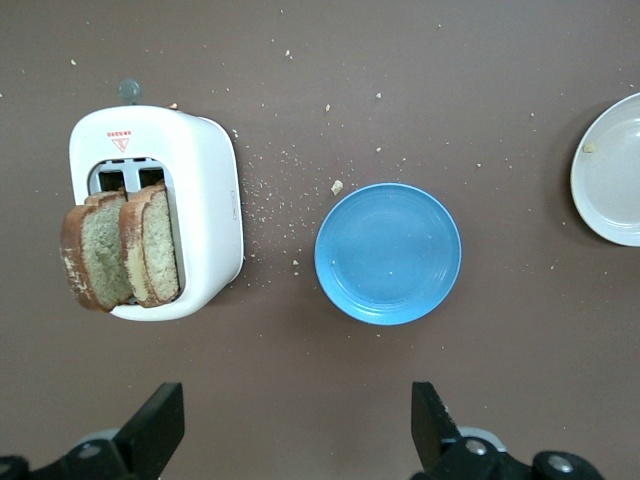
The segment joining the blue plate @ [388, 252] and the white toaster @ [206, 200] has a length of 25.9 cm.
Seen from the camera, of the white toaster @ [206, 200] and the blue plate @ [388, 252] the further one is the blue plate.
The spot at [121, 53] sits 50.6 cm from the camera.
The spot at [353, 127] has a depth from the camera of 51.4 cm.
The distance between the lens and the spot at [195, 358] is 59.2 cm.
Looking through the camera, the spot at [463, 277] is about 55.0 cm away.
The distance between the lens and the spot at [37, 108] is 52.4 cm.
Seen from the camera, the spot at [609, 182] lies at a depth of 49.9 cm.
